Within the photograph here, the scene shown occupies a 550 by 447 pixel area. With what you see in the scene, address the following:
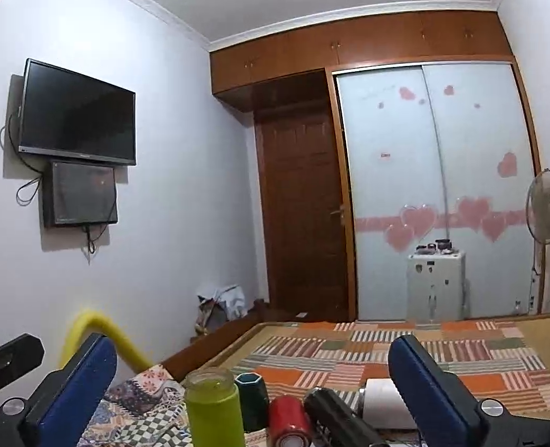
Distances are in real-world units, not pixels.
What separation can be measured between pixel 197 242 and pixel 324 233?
121.2 centimetres

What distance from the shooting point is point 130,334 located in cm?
152.0

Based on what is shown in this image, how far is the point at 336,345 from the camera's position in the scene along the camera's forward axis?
4.122 feet

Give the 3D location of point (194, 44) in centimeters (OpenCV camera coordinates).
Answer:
(-63.4, -150.0, 235.1)

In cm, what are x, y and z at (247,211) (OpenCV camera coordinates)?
(-26.0, -11.1, 303.9)

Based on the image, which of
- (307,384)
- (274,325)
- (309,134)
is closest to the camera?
(307,384)

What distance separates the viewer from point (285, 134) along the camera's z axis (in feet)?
10.051

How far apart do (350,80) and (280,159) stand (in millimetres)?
1086

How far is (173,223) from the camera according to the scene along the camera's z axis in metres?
1.985

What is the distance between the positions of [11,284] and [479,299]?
106.04 inches

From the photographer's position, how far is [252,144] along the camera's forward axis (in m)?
3.172

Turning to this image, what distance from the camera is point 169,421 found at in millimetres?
510

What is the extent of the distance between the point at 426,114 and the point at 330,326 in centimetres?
162.1

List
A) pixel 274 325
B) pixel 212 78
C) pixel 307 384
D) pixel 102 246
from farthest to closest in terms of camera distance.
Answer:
pixel 212 78
pixel 274 325
pixel 102 246
pixel 307 384

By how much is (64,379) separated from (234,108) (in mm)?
3155

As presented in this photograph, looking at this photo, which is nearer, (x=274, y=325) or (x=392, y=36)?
(x=274, y=325)

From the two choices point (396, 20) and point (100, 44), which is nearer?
point (100, 44)

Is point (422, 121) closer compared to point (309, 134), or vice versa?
point (422, 121)

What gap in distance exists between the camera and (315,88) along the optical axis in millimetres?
2659

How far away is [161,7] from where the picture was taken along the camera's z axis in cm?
185.2

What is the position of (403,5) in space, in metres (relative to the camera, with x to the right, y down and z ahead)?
(1.032, -1.720, 1.998)

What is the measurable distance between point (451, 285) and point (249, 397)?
1633 millimetres

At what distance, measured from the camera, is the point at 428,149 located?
208.4 centimetres
